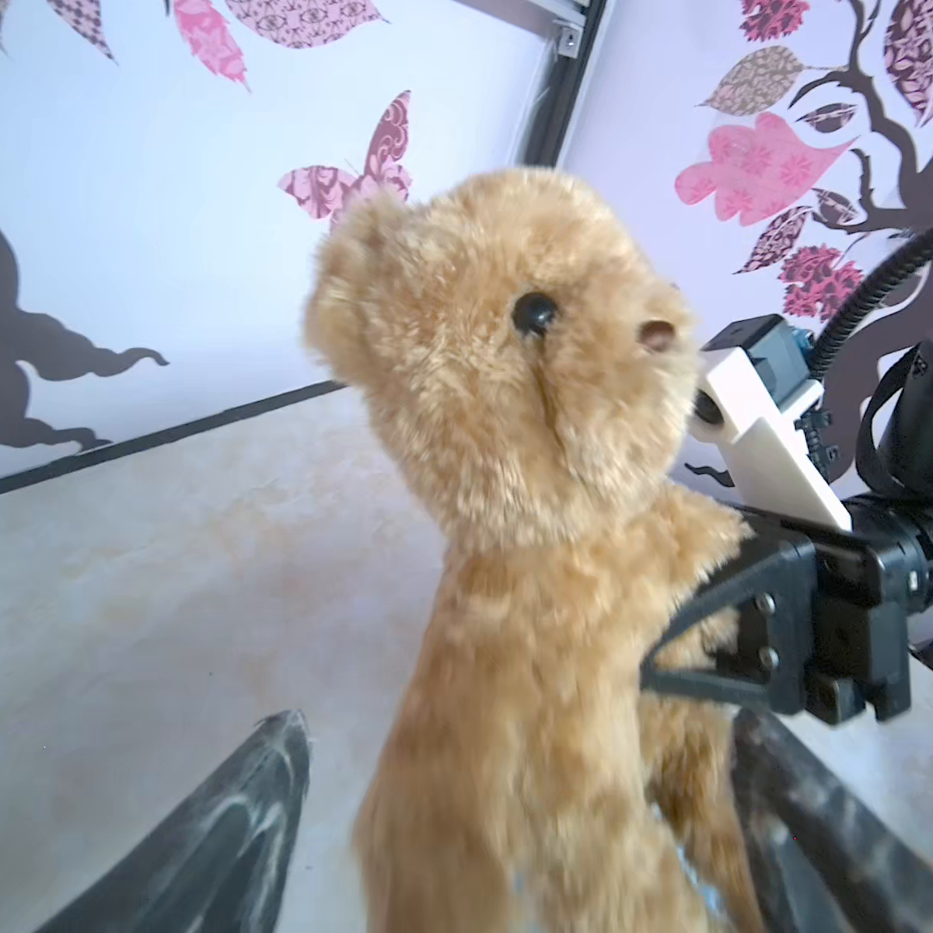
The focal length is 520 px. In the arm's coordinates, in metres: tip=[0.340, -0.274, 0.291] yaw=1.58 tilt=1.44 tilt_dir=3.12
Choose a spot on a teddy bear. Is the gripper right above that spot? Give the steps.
Teddy bear: at (498, 319)
Going straight down, the gripper lands: below the image
Error right in the image ≈ -0.014 m
Error up in the image ≈ 0.085 m
Image right, in the arm's axes = (cos(yaw), sin(yaw)) = (cos(1.58), sin(1.58)) = (-0.009, 1.000)
Image up, in the arm's axes = (-sin(yaw), cos(yaw)) = (-1.000, -0.009)
Move = error right × image right + error up × image up = -0.014 × (-0.009, 1.000) + 0.085 × (-1.000, -0.009) = (-0.085, -0.015) m
New position = tip + move = (0.340, -0.274) + (-0.085, -0.015) = (0.255, -0.289) m
Distance to move = √((-0.085)² + (-0.015)²) = 0.086 m
Lined up (within 0.02 m)? 0.086 ≥ 0.02, so no
